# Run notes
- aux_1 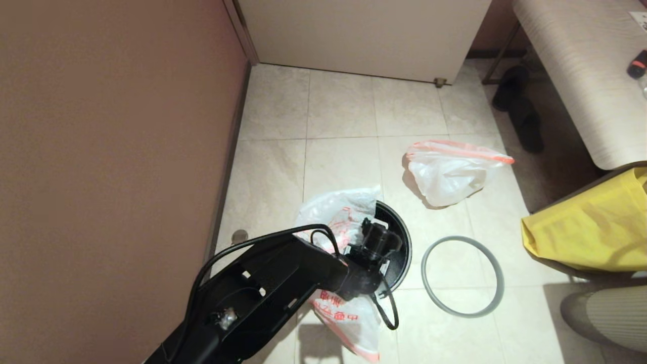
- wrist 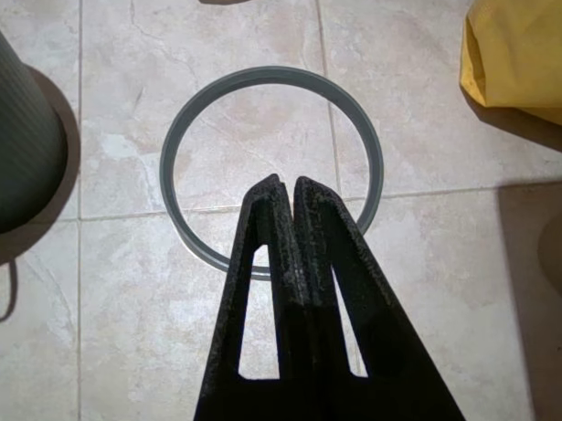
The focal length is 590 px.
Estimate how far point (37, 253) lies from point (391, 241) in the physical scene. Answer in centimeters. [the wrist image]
40.7 centimetres

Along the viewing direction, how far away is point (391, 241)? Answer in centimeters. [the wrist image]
66.9 centimetres

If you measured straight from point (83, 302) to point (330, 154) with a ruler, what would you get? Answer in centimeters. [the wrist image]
33.1 centimetres

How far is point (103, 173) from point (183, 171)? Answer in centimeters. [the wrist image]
9.5 centimetres

